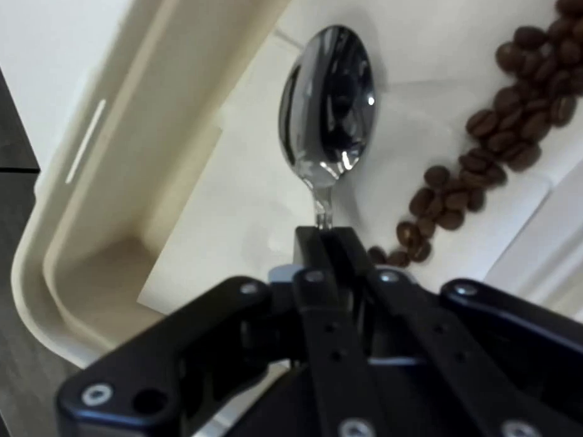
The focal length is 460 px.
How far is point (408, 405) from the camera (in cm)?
8.5
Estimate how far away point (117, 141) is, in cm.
17.0
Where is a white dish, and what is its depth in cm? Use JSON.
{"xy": [149, 130], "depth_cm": 17.7}
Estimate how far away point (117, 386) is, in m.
0.087
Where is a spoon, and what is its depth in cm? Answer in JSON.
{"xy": [327, 105], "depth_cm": 15.9}
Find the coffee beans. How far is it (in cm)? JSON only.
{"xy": [519, 113], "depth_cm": 16.5}
